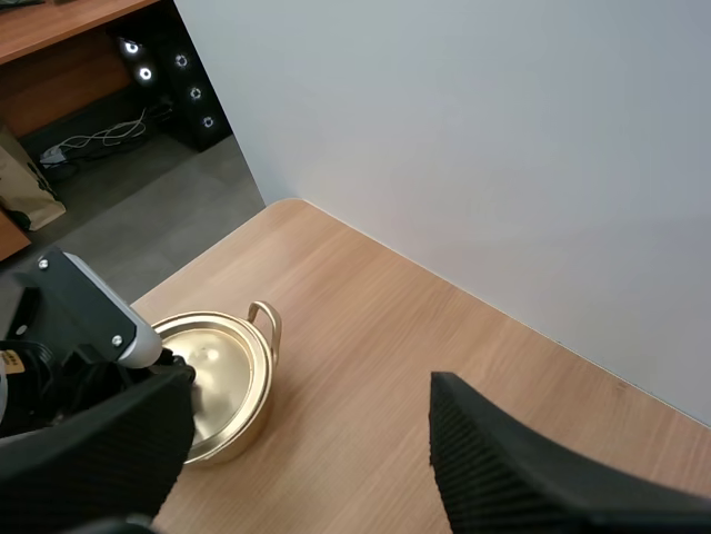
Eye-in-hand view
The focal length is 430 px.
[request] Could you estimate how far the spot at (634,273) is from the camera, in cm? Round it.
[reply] Somewhere near 36 centimetres.
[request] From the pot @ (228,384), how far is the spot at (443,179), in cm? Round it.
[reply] 30 centimetres or so.
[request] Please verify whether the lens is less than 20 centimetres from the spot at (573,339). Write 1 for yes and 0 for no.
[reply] 0
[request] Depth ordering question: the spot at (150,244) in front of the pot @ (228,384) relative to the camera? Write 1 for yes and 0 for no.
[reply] 0
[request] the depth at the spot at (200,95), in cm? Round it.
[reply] I'd estimate 225 centimetres.
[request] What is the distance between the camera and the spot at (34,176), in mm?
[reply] Approximately 2112 millimetres.
